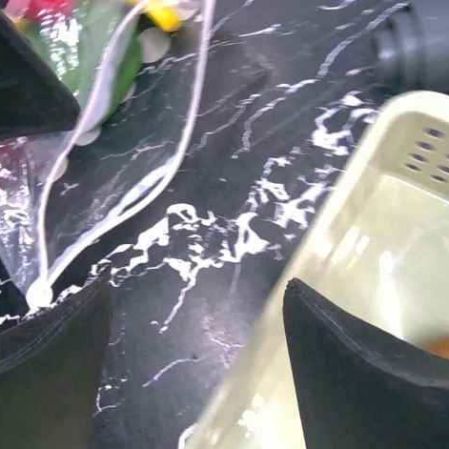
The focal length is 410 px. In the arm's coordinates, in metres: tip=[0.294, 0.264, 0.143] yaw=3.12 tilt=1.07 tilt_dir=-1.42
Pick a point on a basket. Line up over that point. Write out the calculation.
Basket: pixel (446, 252)
Where the gripper would land: (247, 291)
Gap right in the picture ≈ 0.118 m
Gap up in the picture ≈ 0.020 m
Picture right, in the arm's axes = (cos(yaw), sin(yaw)) = (cos(3.12), sin(3.12)) = (-1.000, 0.022)
Picture up, in the arm's axes = (-sin(yaw), cos(yaw)) = (-0.022, -1.000)
Move = gap right * picture right + gap up * picture up = 0.118 * (-1.000, 0.022) + 0.020 * (-0.022, -1.000) = (-0.118, -0.017) m
Target = tip + move = (0.294, 0.264) + (-0.118, -0.017) = (0.176, 0.247) m
Length of the move = sqrt((-0.118)^2 + (-0.017)^2) = 0.119 m
Lined up before the move (within 0.02 m)? 0.119 >= 0.02, so no
